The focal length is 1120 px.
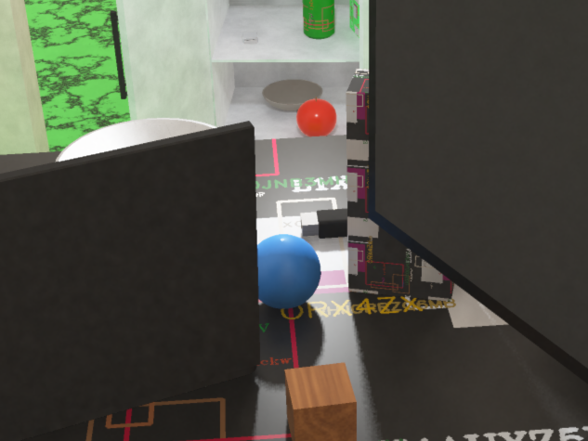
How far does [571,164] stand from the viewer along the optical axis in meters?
0.590

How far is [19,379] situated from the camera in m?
0.705

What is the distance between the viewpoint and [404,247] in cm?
83.6

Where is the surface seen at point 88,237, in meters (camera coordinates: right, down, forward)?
(-0.122, 0.010, 0.665)

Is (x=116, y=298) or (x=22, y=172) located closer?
(x=22, y=172)

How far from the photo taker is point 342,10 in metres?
2.355

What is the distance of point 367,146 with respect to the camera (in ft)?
2.619

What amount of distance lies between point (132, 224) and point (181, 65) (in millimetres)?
1423

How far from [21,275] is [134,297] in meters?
0.076

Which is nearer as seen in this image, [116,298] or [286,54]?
[116,298]

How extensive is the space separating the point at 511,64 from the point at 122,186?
0.765 feet

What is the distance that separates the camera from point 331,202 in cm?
98.6

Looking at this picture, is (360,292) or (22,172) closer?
(22,172)

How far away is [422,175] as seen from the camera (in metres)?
0.719

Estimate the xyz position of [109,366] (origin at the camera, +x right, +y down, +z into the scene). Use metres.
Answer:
(-0.121, 0.095, 0.728)

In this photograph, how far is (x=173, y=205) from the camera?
0.677 metres

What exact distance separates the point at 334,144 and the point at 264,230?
167 mm
